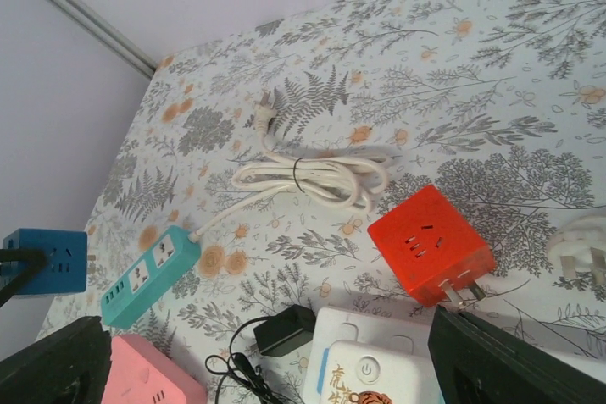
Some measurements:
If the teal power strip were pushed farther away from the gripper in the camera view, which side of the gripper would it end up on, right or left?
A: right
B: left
B
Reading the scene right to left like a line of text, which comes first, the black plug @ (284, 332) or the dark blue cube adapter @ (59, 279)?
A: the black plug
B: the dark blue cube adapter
A
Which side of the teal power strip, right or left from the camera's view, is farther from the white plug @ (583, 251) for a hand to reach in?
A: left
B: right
A
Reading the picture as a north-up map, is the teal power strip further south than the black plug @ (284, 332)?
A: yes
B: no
B
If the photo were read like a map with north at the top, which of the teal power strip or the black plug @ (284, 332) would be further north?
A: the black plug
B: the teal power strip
B
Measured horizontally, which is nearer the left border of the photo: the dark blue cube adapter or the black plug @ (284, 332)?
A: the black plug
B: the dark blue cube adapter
B
